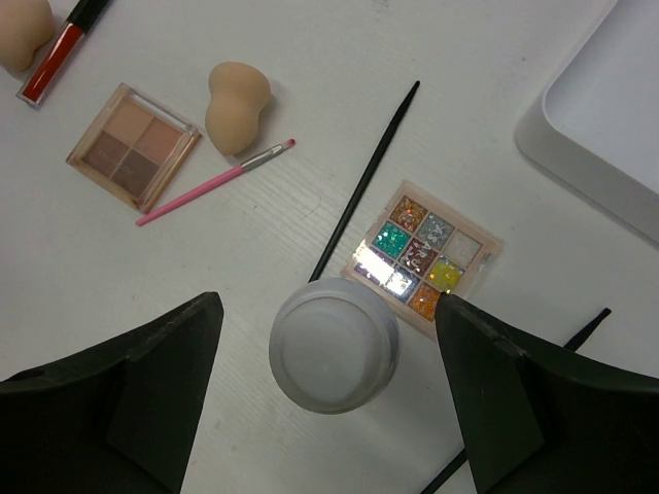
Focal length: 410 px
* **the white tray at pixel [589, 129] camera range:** 246 mm
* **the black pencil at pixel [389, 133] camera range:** 259 mm
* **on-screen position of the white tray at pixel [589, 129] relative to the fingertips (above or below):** above
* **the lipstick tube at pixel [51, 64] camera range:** 286 mm
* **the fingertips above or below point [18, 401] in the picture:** above
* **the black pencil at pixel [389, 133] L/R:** right
